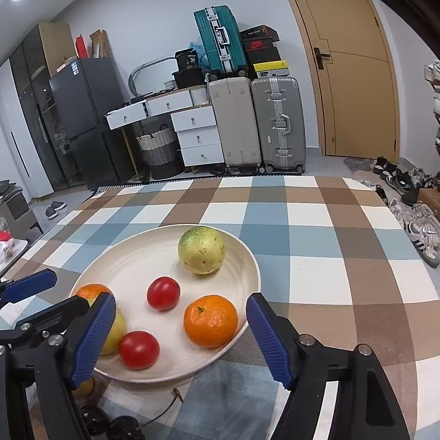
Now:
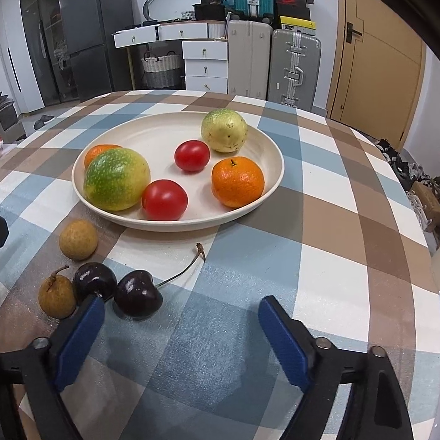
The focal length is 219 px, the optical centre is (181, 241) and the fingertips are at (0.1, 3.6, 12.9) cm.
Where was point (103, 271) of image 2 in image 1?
[97, 415]
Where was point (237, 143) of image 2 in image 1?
[214, 265]
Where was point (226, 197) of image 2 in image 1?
[198, 343]
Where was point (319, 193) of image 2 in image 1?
[307, 296]
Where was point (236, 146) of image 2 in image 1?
[214, 268]
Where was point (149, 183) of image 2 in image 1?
[124, 333]
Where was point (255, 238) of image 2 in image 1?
[232, 375]
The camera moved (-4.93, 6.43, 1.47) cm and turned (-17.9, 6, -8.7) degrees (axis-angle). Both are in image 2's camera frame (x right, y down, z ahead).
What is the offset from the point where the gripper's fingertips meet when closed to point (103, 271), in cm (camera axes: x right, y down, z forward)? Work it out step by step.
In image 1: (97, 415)
Lens distortion: too large to triangulate
Depth: about 13.7 cm
Right of the camera: about -5.1 cm
Down from the camera: about 2.0 cm
Offset = (right, down, depth) - fingertips = (-5.1, 2.0, 13.7) - (0.1, 3.6, 12.9) = (-5.2, -1.6, 0.8) cm
Between the fingers? no
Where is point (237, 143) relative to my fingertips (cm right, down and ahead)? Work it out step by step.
In image 1: (214, 265)
Lens distortion: too large to triangulate
Depth: about 22.1 cm
Right of the camera: about 6.3 cm
Down from the camera: about -10.9 cm
Offset = (right, down, depth) - fingertips = (6.3, -10.9, 22.1) - (0.1, 3.6, 12.9) = (6.2, -14.5, 9.2) cm
Between the fingers? no
